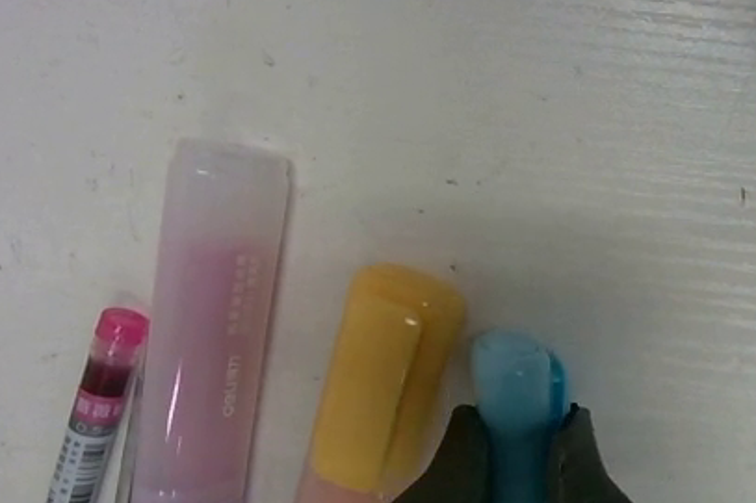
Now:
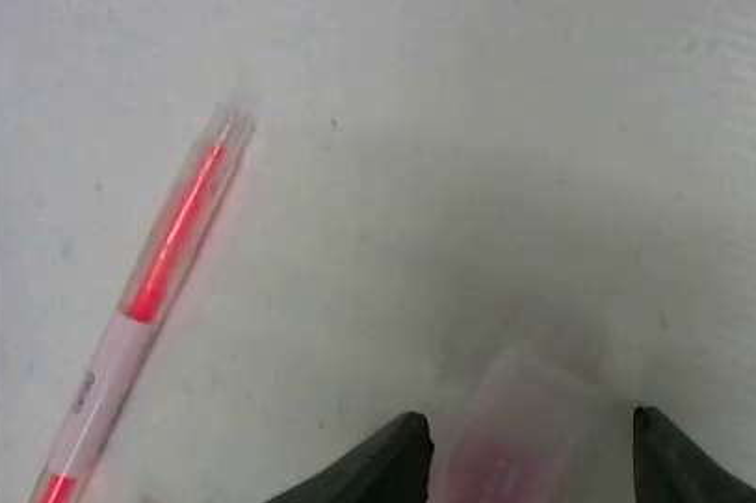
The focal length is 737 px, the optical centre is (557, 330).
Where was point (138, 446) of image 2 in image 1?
out of view
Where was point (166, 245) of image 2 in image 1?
out of view
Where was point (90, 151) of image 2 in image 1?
out of view
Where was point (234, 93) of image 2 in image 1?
out of view
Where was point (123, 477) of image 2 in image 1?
out of view
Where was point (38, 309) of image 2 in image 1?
out of view
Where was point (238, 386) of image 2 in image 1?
out of view
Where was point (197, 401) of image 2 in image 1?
out of view
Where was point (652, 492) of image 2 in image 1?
on the gripper
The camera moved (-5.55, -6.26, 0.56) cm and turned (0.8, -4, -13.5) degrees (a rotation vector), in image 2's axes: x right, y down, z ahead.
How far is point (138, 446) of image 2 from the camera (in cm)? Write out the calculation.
In image 1: out of view, so can't triangulate
Depth ≈ 18.1 cm
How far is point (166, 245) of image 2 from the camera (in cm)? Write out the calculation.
In image 1: out of view, so can't triangulate
Depth ≈ 16.4 cm
